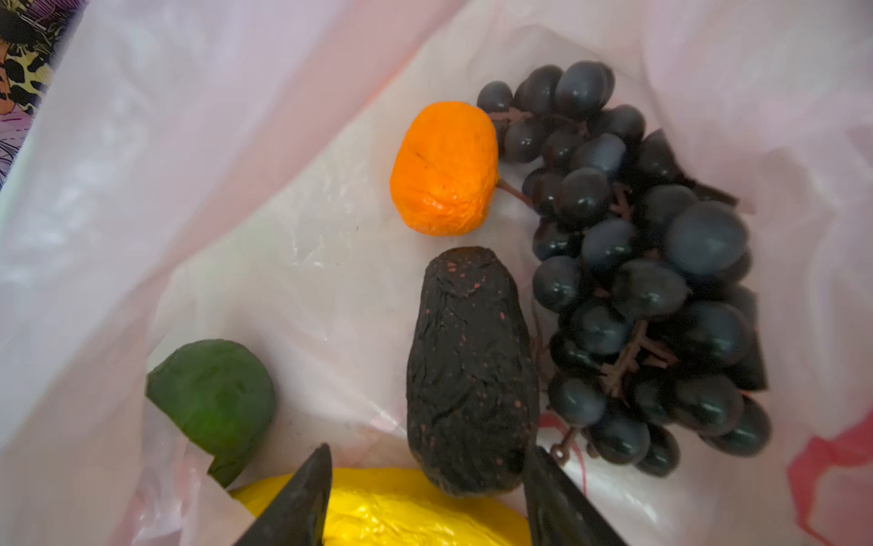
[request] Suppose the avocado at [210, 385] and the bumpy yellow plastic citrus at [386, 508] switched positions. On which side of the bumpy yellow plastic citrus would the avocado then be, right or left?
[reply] right
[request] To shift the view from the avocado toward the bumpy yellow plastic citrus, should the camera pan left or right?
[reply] right
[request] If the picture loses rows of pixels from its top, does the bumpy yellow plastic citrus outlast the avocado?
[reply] yes
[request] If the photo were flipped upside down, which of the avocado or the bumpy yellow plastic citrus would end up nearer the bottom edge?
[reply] the avocado
